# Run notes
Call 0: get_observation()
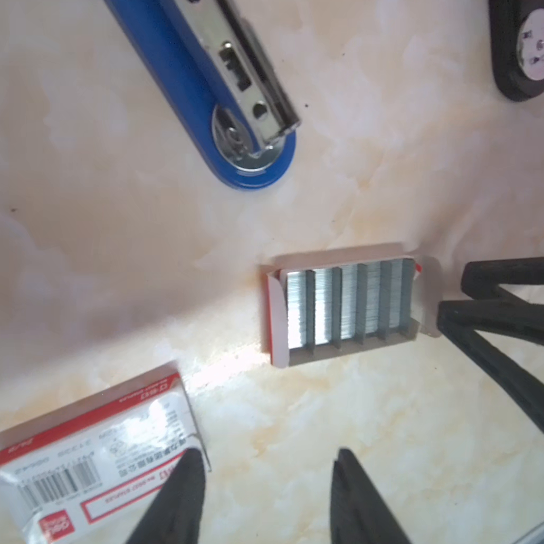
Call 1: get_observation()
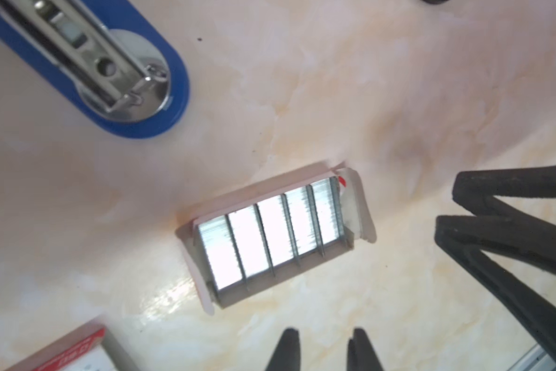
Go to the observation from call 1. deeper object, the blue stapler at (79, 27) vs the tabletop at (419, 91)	the tabletop
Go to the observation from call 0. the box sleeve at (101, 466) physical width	4.0 cm
